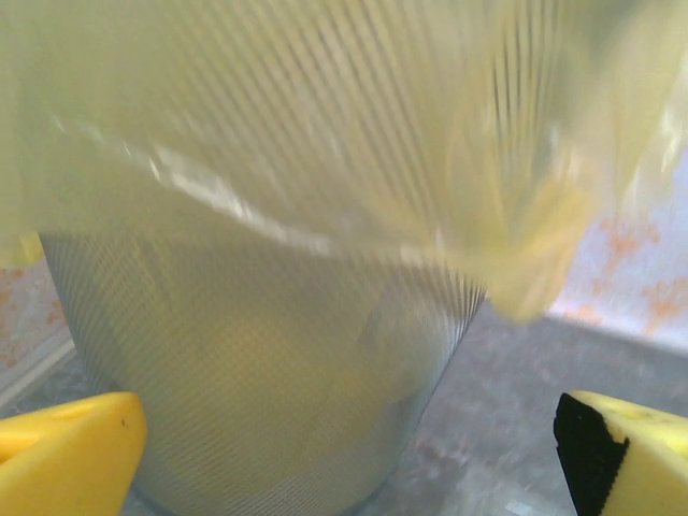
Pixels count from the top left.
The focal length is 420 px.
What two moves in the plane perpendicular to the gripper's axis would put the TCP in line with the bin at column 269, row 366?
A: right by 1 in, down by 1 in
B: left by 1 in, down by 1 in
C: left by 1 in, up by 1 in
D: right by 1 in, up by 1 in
B

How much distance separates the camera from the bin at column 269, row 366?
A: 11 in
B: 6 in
B

